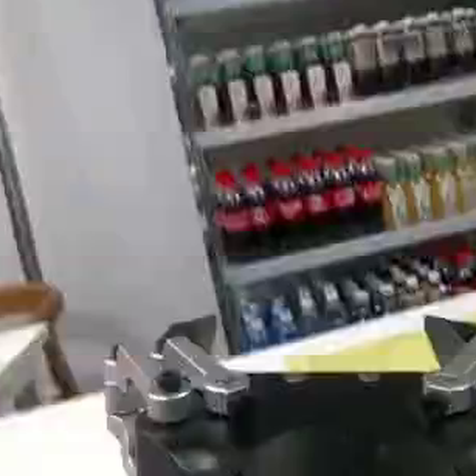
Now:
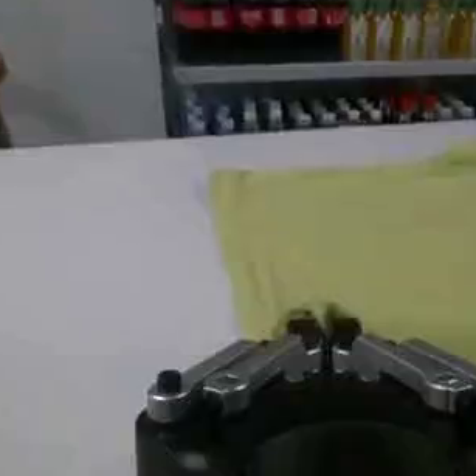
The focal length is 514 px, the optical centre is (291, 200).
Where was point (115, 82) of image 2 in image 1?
[168, 293]
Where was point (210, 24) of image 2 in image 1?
[252, 223]
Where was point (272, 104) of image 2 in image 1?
[326, 288]
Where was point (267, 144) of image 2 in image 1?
[345, 343]
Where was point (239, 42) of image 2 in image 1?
[284, 234]
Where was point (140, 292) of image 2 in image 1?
out of view
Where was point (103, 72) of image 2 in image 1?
[155, 285]
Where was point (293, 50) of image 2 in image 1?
[337, 230]
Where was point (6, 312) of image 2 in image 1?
out of view
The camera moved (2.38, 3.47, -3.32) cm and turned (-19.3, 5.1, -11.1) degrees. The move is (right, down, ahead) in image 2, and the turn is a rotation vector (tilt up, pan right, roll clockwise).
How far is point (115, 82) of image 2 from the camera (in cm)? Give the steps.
In image 1: (168, 293)
Lens distortion: small
Corrected for the turn = (168, 293) rotated by (19.3, -5.1, 11.1) degrees = (119, 88)
Disparity in y = 88 − 82 = 6 px, too small to triangulate
Depth by eye ≈ 182.7 cm
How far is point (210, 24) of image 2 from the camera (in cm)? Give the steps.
In image 1: (252, 223)
Lens distortion: small
Corrected for the turn = (252, 223) rotated by (19.3, -5.1, 11.1) degrees = (216, 32)
Disparity in y = 32 − 24 = 8 px, too small to triangulate
Depth by eye ≈ 128.4 cm
